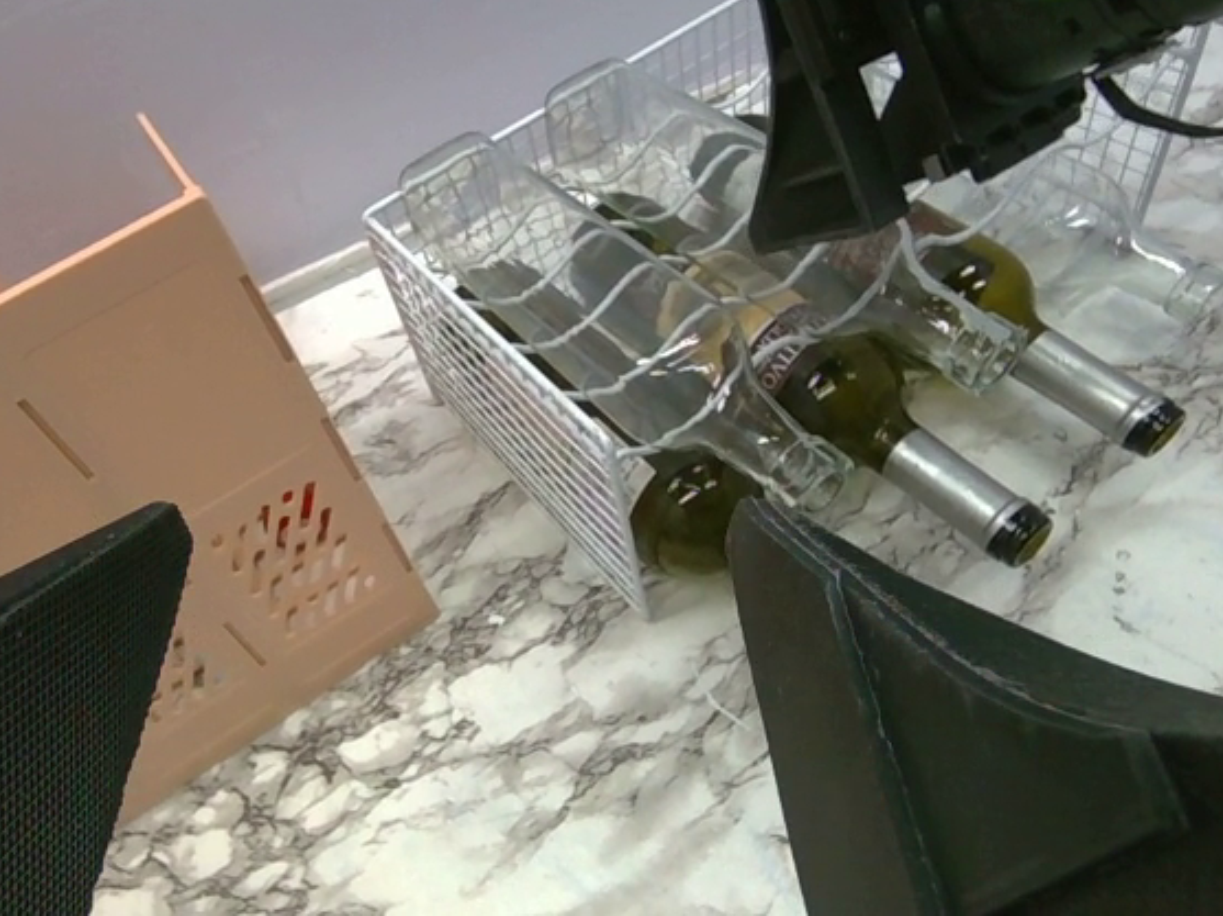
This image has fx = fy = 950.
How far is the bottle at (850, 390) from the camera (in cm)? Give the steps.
True size ~ 19.8 cm
Edge pixels: (703, 256), (1032, 557)
Size in the image = sqrt((1032 - 703)**2 + (557 - 256)**2) = 446 px
Distance = focal length * true size / size in the image = 950 * 19.8 / 446 = 42.2 cm
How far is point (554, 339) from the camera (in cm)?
44.7
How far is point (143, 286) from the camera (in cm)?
29.8
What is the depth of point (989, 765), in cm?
7.5
